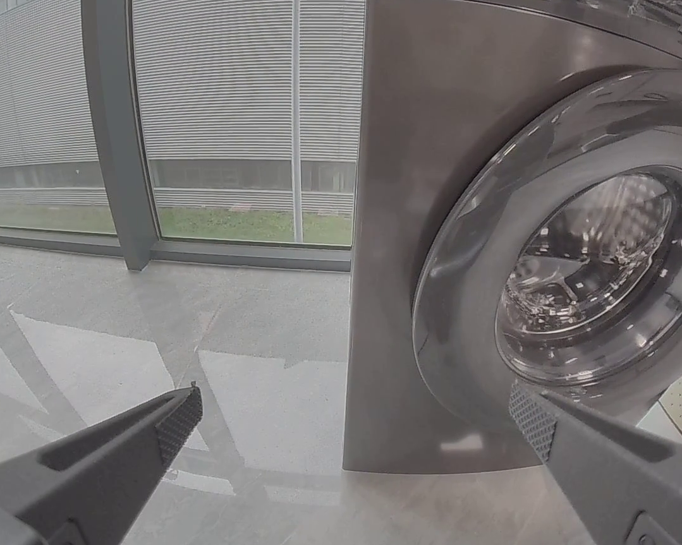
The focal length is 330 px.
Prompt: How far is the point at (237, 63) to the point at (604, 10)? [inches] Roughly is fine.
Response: approx. 38 inches

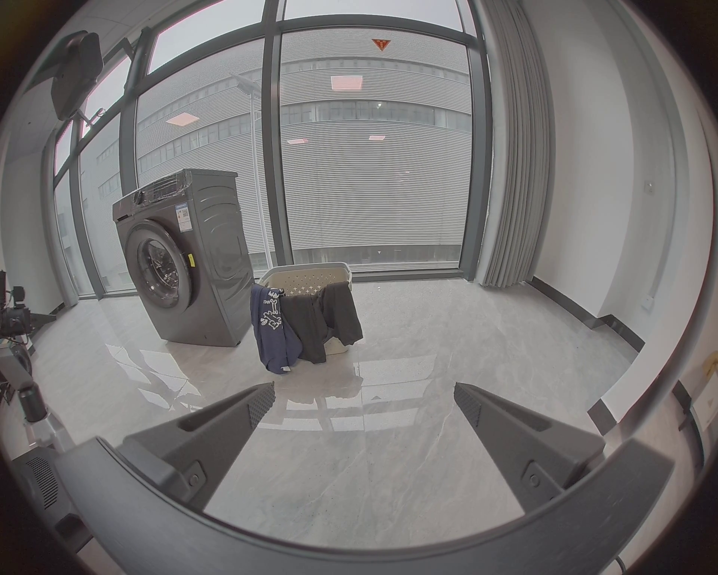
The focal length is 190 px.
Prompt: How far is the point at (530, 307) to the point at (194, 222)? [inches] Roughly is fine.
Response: approx. 77 inches

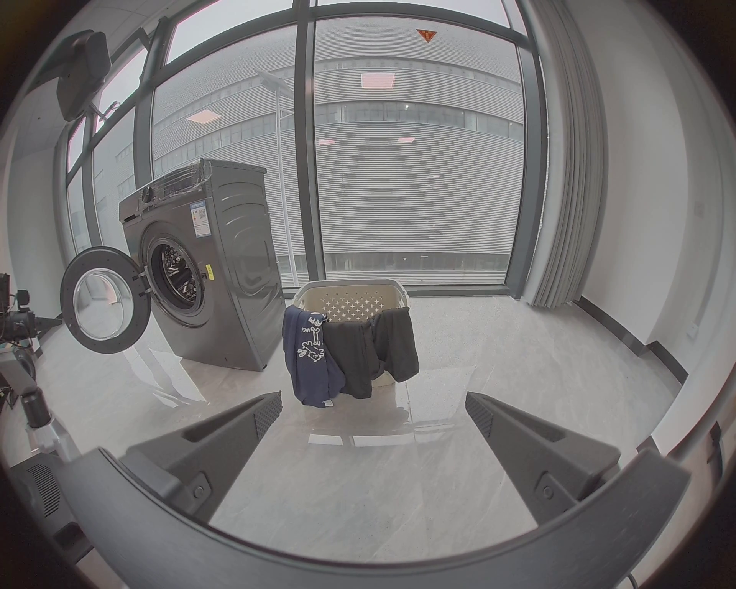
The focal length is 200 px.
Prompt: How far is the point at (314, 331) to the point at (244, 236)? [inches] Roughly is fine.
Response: approx. 18 inches

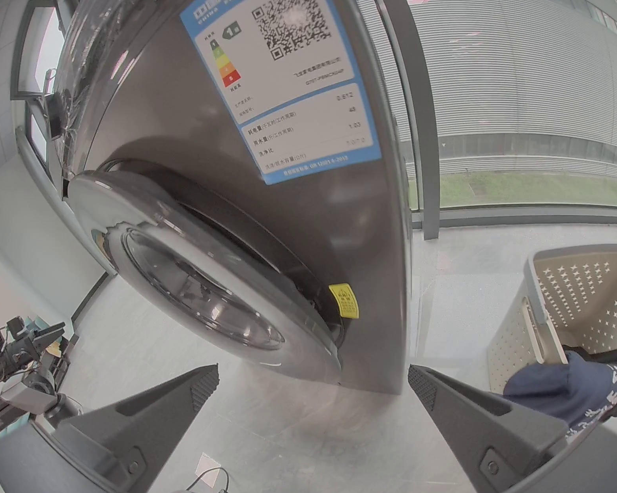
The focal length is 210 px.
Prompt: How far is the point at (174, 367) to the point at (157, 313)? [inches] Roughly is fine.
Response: approx. 23 inches

